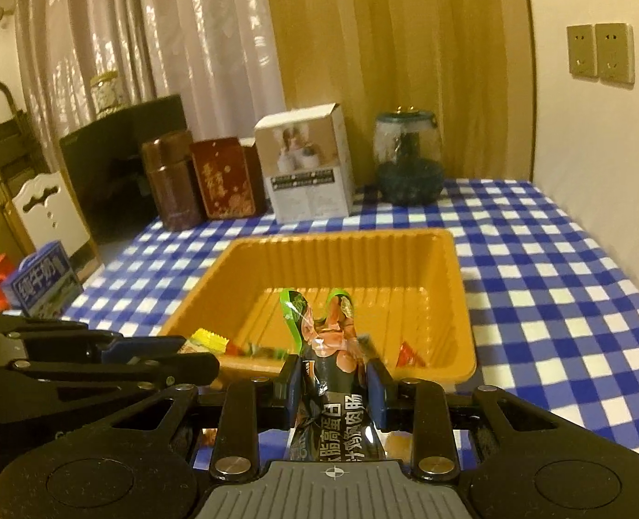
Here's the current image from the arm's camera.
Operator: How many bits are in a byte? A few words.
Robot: Eight bits
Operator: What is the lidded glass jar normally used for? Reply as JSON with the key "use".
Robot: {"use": "storing food or other dry goods"}
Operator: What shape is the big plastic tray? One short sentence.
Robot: It is a rectangle with rounded corners.
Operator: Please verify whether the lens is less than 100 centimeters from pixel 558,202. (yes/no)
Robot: yes
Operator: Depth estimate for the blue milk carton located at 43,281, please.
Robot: 74.7 centimeters
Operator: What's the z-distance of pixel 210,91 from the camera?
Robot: 142.2 centimeters
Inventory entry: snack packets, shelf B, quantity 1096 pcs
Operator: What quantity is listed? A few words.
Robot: 1096 pcs
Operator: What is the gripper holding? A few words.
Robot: A black snack packet
